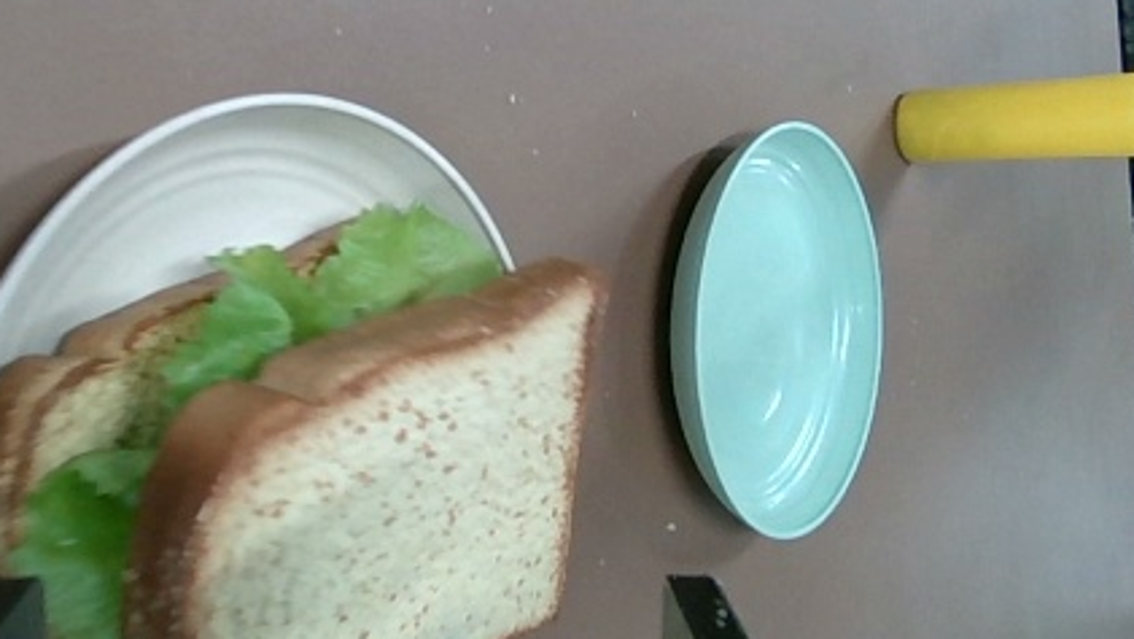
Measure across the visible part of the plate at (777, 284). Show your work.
Actual span ~ 20.1 cm
Edges: (777, 128), (777, 537)
Span in pixels = 537 - 128 = 409 px
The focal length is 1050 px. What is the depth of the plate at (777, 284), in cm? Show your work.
Depth = focal length * actual span / span in pixels = 1050 * 20.1 / 409 = 51.6 cm
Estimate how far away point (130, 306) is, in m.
0.271
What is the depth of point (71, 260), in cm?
25.6
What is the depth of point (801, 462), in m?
0.550
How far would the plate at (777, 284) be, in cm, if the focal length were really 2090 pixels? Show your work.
Depth = focal length * actual span / span in pixels = 2090 * 20.1 / 409 = 102.7 cm
